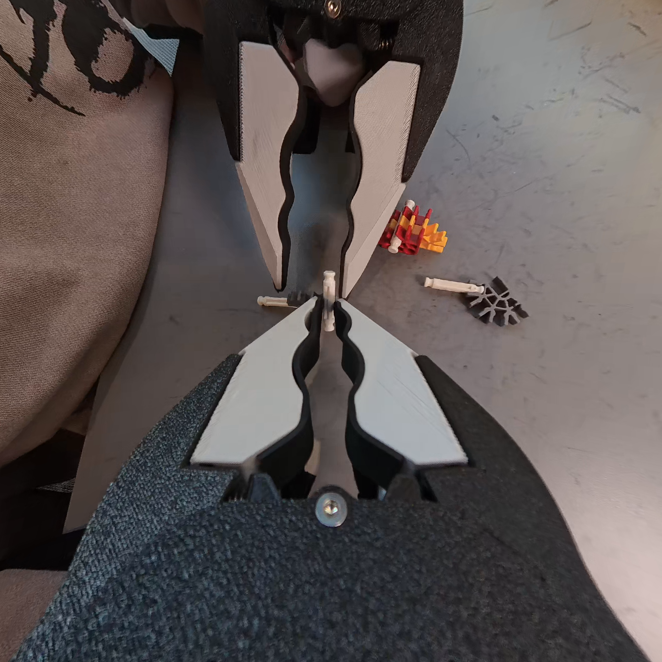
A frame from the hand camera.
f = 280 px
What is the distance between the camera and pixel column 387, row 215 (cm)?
13.5
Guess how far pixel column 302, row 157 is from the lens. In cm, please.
20.6
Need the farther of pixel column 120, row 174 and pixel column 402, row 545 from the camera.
pixel column 120, row 174
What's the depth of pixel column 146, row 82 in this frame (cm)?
21.4
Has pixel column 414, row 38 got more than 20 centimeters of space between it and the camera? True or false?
False
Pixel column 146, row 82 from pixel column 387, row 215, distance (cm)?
23.1
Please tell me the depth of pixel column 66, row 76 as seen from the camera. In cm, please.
17.6
